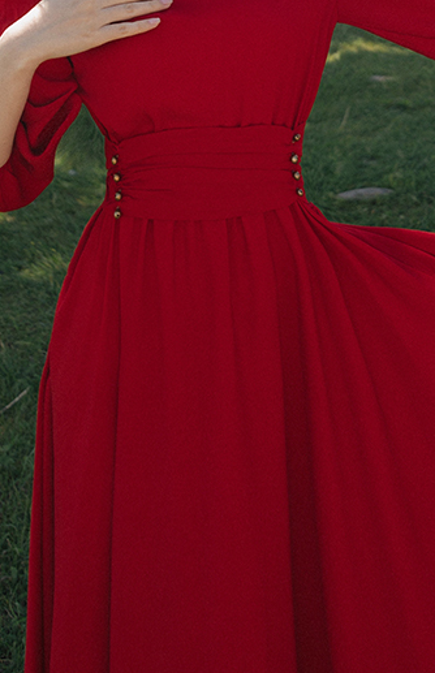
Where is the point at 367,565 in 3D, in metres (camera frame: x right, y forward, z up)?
(0.34, 2.10, -0.50)

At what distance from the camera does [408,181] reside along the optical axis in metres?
6.34

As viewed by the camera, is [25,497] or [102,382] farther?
[25,497]

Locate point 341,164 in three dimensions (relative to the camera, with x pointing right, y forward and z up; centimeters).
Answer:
(93, 672, 128)

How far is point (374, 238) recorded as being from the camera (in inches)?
91.4

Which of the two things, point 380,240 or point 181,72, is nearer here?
point 181,72

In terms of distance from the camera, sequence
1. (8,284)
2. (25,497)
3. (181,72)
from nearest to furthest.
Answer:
(181,72), (25,497), (8,284)

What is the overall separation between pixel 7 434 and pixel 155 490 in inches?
96.6

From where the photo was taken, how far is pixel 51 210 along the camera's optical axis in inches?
265

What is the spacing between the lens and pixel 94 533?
213 centimetres

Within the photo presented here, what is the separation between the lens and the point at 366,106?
8.31m

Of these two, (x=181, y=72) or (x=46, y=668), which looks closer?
(x=181, y=72)

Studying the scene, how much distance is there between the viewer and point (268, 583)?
2059 millimetres

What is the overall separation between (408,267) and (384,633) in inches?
33.1

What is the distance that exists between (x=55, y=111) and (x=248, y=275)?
23.3 inches

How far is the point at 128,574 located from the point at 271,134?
1.02m

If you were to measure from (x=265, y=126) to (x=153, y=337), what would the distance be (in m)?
0.55

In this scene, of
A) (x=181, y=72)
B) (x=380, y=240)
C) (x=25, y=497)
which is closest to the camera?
(x=181, y=72)

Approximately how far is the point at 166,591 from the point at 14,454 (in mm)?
2312

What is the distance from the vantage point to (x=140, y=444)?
2.08m

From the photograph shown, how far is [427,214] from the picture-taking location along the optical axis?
5834 mm

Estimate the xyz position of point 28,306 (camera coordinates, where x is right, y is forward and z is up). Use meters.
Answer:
(-1.09, 5.48, 0.19)

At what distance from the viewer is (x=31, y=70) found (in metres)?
1.96
